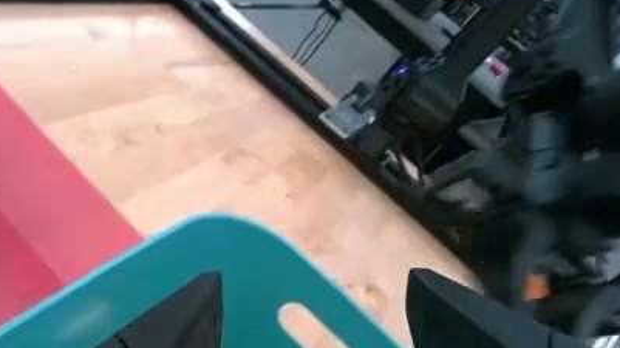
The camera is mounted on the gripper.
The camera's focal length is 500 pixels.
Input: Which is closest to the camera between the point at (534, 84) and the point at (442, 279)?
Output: The point at (442, 279).
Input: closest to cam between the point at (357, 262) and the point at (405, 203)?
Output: The point at (357, 262).
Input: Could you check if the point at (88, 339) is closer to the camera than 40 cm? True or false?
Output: True.
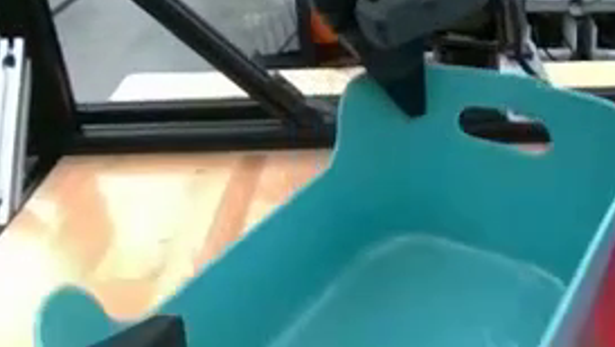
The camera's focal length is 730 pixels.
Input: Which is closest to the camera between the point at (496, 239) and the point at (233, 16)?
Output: The point at (496, 239).
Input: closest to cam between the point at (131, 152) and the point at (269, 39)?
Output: The point at (131, 152).
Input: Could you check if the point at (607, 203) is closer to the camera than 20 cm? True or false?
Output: False.
